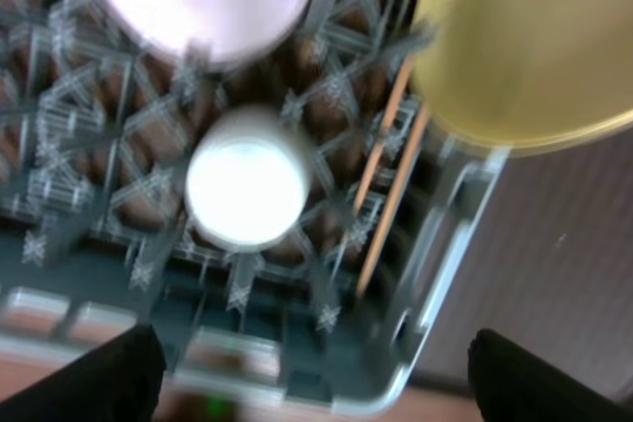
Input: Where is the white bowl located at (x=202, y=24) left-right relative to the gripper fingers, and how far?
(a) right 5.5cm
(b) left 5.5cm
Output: (b)
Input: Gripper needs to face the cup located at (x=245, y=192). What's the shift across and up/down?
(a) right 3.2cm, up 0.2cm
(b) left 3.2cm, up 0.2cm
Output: (b)
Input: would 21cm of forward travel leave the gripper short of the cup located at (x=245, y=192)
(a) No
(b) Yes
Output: (a)
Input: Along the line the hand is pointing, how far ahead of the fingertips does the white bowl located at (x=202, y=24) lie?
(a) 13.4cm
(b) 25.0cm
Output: (a)
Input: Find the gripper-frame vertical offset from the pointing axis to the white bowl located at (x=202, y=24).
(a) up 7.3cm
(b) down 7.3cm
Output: (a)
